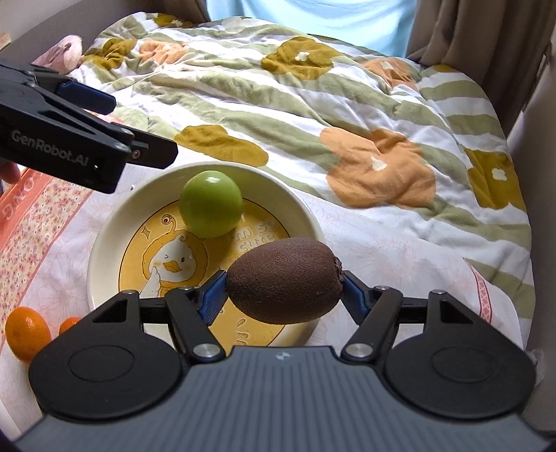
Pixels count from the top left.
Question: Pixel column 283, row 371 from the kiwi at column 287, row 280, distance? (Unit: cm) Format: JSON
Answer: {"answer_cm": 6.5}

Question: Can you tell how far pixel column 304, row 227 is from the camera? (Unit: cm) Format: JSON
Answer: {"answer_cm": 20.9}

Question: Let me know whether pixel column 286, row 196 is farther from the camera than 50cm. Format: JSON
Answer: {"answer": false}

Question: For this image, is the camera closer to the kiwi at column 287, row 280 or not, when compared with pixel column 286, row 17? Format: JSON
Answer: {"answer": true}

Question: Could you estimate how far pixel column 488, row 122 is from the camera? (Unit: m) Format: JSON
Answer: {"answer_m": 0.589}

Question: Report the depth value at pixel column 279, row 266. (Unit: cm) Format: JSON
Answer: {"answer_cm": 11.8}

